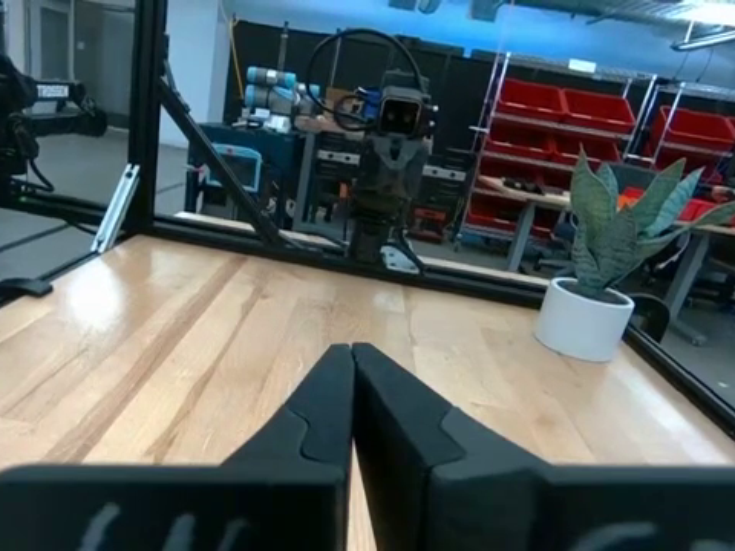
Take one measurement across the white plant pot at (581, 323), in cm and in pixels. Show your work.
Real size ~ 7.2 cm
Opposite edges: (570, 356), (590, 298)
Size in pixels = sqrt((590 - 570)**2 + (356 - 298)**2) = 61 px
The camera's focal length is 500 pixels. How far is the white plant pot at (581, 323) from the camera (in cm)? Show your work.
Depth = focal length * real size / size in pixels = 500 * 7.2 / 61 = 59.0 cm
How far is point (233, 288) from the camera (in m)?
0.621
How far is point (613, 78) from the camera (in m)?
3.837
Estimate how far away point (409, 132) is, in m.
0.568
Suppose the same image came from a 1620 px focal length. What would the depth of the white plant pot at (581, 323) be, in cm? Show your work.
Depth = focal length * real size / size in pixels = 1620 * 7.2 / 61 = 191.2 cm
